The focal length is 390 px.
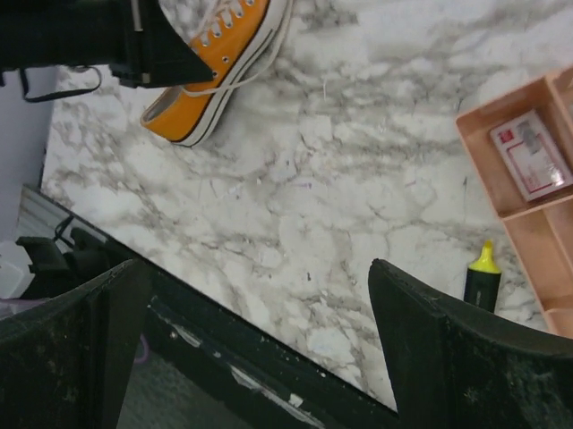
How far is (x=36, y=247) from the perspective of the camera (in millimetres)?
529

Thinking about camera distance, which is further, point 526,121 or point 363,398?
point 363,398

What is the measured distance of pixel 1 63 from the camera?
0.297 meters

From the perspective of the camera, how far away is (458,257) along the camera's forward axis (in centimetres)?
37.9

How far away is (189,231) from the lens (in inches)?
21.62

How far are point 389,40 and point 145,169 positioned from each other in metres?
0.387

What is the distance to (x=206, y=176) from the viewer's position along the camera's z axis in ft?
1.738

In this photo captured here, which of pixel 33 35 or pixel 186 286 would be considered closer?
pixel 33 35

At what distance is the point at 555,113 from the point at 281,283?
12.65 inches

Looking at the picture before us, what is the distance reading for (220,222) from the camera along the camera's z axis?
20.53 inches

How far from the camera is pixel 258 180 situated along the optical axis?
1.604 feet

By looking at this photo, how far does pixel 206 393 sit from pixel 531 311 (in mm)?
419

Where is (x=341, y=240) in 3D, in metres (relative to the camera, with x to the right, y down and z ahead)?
(0.061, 0.030, 0.437)

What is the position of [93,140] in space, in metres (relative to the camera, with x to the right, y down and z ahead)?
(-0.330, -0.126, 0.649)

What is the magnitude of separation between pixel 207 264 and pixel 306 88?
0.872 ft

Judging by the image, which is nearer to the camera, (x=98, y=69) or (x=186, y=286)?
(x=186, y=286)

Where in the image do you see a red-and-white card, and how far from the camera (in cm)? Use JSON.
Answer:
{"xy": [531, 154], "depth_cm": 33.2}

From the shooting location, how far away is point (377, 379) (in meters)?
0.424
